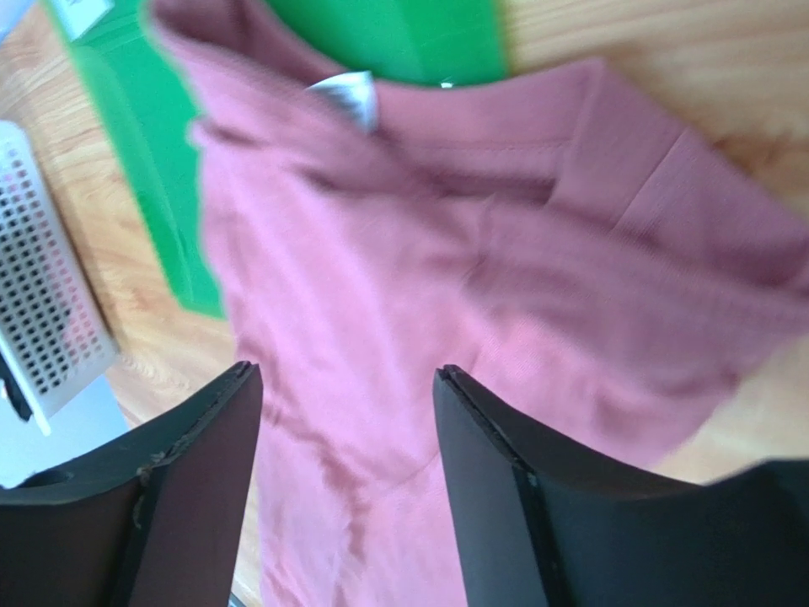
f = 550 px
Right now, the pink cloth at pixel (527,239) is 7.0 centimeters from the gripper tips.
